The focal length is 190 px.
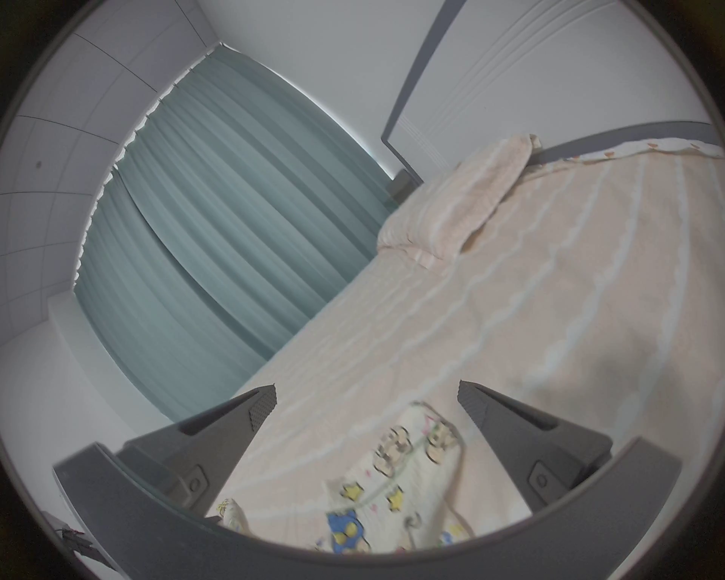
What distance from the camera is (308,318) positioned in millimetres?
1354

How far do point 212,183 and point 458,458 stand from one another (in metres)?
1.703

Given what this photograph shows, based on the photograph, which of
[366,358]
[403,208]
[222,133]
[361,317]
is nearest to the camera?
[366,358]

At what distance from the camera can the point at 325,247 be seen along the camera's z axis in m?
1.277

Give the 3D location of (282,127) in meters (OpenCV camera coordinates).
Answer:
(-0.545, -1.124, 1.046)

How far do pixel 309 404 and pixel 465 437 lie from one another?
0.314 meters

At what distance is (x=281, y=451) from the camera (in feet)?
0.919

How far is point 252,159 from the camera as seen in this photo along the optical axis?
3.504ft

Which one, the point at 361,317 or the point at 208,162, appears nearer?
the point at 361,317

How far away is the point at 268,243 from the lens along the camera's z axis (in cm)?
121.3

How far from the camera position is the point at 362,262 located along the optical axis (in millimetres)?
1340

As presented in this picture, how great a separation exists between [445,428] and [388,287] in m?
0.403

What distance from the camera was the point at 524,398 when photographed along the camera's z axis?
11.1cm

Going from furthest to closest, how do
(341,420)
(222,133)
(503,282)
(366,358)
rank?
(222,133) → (366,358) → (341,420) → (503,282)

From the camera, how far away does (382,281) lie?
0.610 metres

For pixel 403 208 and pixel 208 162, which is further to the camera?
pixel 208 162

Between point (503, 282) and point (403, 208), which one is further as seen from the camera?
point (403, 208)

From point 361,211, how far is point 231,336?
1322mm

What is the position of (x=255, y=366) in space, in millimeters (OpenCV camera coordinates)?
(-835, 598, 1358)

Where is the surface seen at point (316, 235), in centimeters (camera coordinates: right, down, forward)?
(-29.9, -36.6, 125.3)

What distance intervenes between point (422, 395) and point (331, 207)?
4.170 ft

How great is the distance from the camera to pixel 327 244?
127.6 cm

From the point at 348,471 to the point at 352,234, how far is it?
127.5 centimetres
